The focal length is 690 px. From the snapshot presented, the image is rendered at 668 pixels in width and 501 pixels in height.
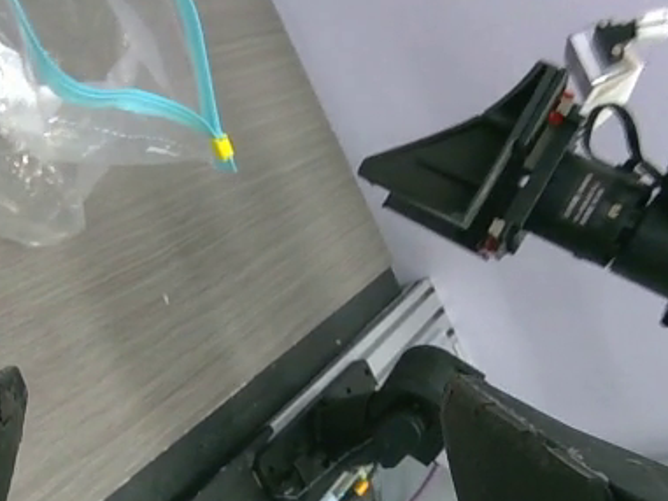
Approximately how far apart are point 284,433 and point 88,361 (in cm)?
19.3

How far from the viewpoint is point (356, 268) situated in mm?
762

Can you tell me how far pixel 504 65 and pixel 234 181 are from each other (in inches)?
12.61

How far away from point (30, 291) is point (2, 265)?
2.5 centimetres

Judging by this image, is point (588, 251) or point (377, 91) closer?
point (588, 251)

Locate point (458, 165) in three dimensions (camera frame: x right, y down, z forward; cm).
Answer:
(7.0, -4.8, 41.2)

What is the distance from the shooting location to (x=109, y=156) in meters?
0.385

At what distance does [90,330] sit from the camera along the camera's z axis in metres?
0.465

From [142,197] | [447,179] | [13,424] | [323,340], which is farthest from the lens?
[323,340]

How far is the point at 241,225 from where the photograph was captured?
0.630 m

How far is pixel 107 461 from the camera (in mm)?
442

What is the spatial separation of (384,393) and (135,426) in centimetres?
19.4

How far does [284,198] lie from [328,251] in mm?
76

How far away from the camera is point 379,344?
74.8 cm

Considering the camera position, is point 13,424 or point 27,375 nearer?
point 13,424

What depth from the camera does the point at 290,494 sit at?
556mm

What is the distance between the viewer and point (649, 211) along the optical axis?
0.404 meters

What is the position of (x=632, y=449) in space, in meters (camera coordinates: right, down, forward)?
(0.351, 0.237, 0.839)

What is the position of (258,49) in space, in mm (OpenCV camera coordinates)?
(-82, -212, 743)

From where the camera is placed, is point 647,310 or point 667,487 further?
point 647,310

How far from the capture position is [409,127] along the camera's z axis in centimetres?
82.3

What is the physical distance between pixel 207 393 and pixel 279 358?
100mm

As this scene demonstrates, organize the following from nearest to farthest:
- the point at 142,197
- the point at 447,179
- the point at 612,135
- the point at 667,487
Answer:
the point at 667,487 → the point at 447,179 → the point at 142,197 → the point at 612,135
